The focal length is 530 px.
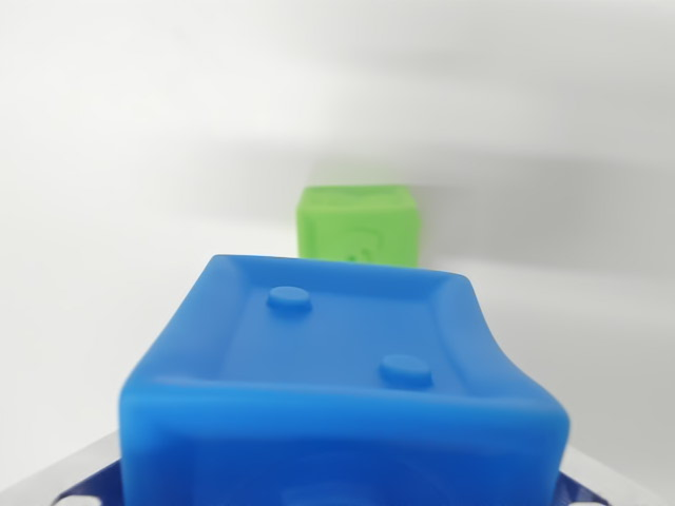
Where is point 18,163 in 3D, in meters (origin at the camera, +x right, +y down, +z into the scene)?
(-0.169, -0.047, 0.278)

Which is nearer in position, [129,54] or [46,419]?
[129,54]

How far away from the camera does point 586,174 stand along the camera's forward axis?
280mm

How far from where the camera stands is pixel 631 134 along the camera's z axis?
0.899 feet

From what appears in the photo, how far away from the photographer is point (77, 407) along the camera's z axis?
32.1 cm

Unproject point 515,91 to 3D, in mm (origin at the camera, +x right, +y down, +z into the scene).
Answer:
(84, -82, 268)

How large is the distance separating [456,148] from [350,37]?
0.076 metres

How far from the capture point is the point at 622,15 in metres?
0.258

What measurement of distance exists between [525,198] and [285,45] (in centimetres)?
14.6

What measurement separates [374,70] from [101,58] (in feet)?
0.438

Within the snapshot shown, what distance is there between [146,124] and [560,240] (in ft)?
0.741

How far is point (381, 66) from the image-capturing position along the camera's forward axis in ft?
0.866

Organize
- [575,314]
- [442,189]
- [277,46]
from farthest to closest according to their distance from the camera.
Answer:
1. [575,314]
2. [442,189]
3. [277,46]

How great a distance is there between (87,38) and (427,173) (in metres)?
0.180

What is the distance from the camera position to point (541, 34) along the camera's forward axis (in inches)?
10.24

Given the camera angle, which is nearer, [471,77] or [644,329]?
[471,77]

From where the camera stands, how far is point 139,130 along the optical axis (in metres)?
0.273

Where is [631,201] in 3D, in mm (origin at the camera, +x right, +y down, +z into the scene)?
(151, -28, 284)

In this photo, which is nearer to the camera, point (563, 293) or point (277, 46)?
point (277, 46)

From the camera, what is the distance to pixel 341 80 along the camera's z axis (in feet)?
0.873

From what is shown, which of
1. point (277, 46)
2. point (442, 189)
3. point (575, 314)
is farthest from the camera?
point (575, 314)

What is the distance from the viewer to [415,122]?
0.272 metres

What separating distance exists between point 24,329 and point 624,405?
352mm
